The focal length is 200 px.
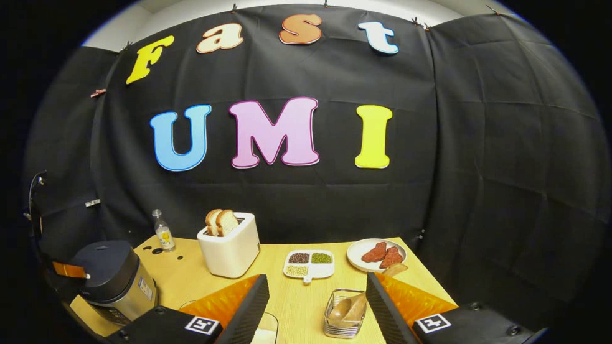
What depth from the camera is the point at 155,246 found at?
2.063 feet

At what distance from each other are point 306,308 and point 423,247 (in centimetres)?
81.4

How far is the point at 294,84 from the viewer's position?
0.739 metres

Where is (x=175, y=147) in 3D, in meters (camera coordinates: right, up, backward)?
(-0.575, 0.137, -0.733)

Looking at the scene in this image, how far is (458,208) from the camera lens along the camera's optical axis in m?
0.692

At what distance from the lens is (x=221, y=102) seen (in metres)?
0.726

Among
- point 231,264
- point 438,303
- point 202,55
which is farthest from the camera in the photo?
point 202,55

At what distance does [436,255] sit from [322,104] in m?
0.986

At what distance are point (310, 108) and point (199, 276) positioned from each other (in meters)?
0.791

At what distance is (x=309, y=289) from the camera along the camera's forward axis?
0.437 meters

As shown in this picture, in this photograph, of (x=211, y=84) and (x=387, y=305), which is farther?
(x=211, y=84)

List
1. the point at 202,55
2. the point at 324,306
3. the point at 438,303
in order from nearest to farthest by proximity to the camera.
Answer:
the point at 438,303 < the point at 324,306 < the point at 202,55

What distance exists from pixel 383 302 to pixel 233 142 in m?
0.777

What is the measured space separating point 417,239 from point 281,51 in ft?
4.034

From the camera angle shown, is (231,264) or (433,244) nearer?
(231,264)

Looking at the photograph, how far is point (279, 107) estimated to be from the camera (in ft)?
2.454

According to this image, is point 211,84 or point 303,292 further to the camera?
point 211,84

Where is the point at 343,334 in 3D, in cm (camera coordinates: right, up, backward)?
(6.5, -34.5, -24.8)

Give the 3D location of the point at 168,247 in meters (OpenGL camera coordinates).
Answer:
(-0.554, -0.318, -0.593)

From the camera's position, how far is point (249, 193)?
781 mm

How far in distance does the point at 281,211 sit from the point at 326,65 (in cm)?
72.8

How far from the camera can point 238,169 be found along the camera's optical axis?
0.766 m

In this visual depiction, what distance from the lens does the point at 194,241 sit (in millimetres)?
710
